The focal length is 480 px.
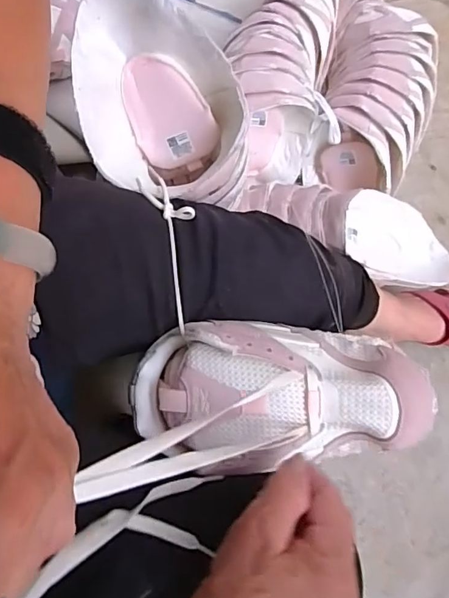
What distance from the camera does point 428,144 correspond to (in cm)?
87.3

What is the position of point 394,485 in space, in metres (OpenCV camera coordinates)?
(0.232, 0.250, 0.810)

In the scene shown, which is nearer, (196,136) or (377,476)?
(196,136)

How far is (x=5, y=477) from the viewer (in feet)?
0.45

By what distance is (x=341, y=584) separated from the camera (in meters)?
0.29

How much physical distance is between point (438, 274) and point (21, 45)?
0.69 metres

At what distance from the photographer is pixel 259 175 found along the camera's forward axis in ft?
2.50

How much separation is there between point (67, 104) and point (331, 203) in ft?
1.46

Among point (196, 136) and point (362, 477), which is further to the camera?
point (362, 477)

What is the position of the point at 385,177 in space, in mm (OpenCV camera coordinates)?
(230, -192, 729)

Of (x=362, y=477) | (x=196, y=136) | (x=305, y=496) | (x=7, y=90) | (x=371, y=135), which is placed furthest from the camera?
(x=362, y=477)

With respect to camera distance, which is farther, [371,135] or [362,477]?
[362,477]

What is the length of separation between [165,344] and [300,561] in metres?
0.18

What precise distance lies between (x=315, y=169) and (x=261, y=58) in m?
0.21

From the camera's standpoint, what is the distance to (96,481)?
0.22 metres

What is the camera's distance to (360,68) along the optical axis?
2.369ft

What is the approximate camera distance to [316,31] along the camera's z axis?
706 mm

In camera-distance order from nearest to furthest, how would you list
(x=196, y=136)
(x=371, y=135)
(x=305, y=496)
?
(x=305, y=496), (x=196, y=136), (x=371, y=135)

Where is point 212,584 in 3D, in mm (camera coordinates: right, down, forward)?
(-12, 144, 291)

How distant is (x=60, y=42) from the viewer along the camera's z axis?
2.032 feet

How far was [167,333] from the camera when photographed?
0.41 m

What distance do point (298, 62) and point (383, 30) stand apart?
15.5 centimetres

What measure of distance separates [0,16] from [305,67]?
656 mm
